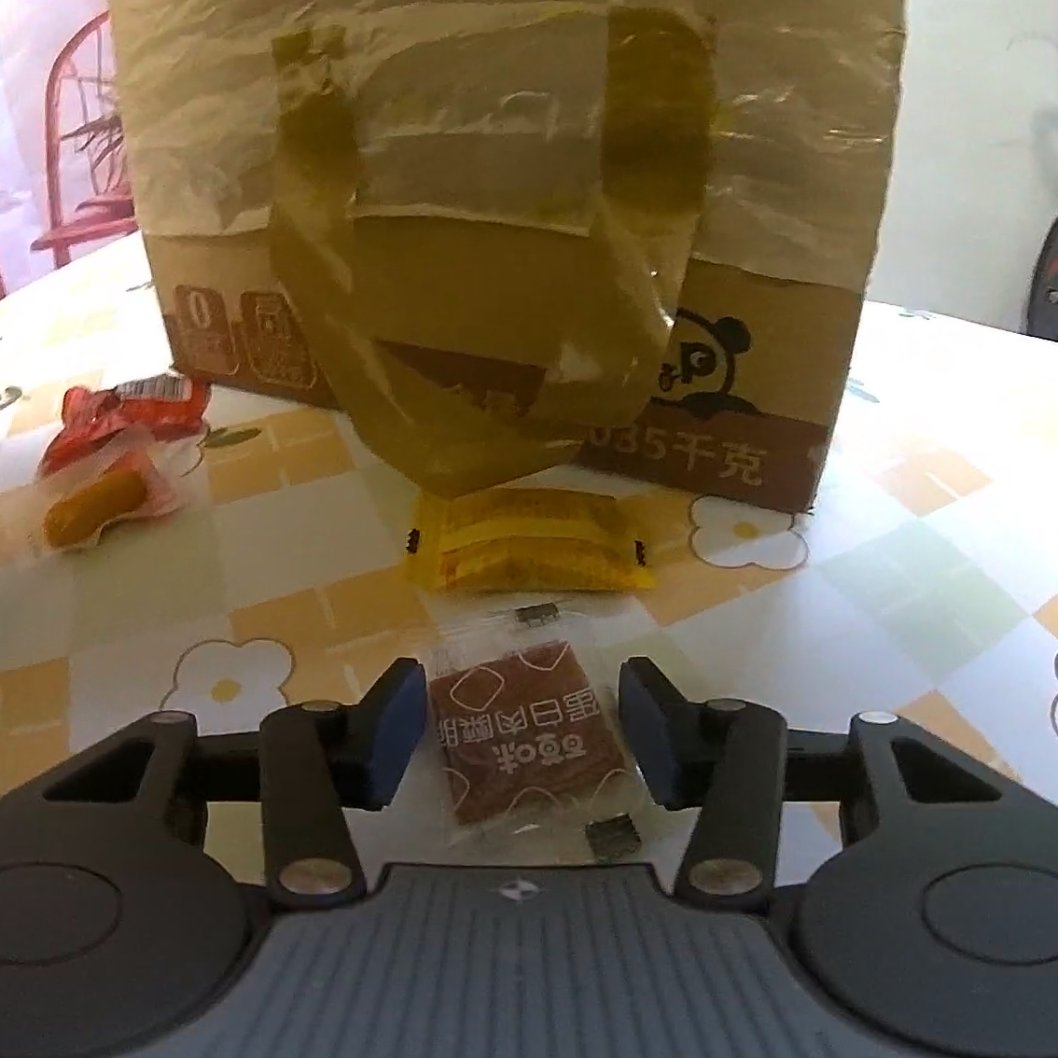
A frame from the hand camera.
Which is more close to camera, the red snack packet located at (129, 412) or the yellow packet located at (530, 552)?
=> yellow packet
length the yellow packet located at (530, 552) please
[cm]
=> 6.9
The taped cardboard box located at (525, 165) and the brown square snack packet located at (530, 745): distance in cm?
=> 15.6
